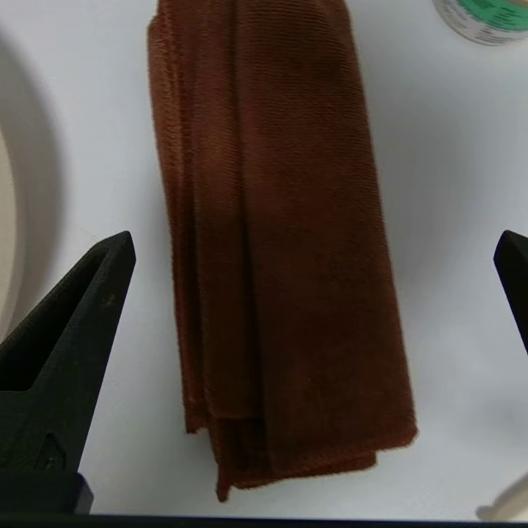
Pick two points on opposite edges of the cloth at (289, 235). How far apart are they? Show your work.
True span ≈ 8.3 cm
Edge pixels: (172, 253), (383, 221)
Span in the image = √((383 - 172)² + (253 - 221)²) = 213 px
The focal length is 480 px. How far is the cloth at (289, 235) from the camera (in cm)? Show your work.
Distance = focal length × true span / span in the image = 480 × 8.3 / 213 = 18.7 cm
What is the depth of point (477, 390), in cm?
22.8
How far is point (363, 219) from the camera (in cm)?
17.6
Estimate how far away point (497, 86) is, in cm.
24.7
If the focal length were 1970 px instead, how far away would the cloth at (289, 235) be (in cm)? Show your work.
Distance = focal length × true span / span in the image = 1970 × 8.3 / 213 = 76.8 cm
